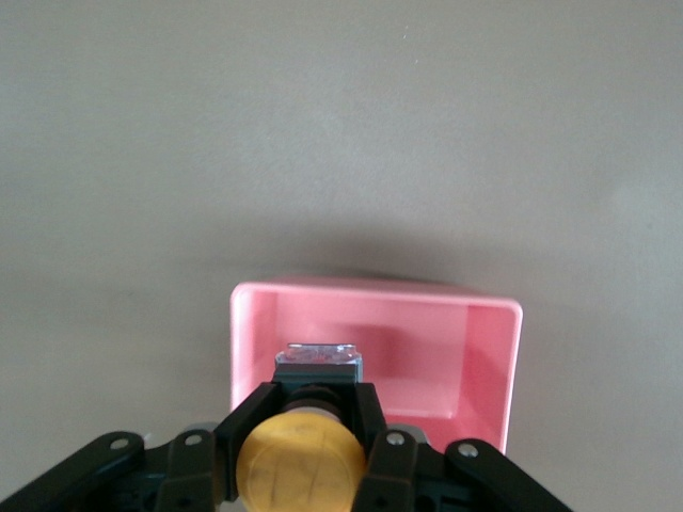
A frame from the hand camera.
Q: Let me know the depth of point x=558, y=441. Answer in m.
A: ~0.282 m
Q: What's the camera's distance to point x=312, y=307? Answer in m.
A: ~0.274 m
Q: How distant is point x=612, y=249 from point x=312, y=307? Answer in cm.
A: ~19.8 cm
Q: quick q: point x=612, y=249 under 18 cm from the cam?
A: No
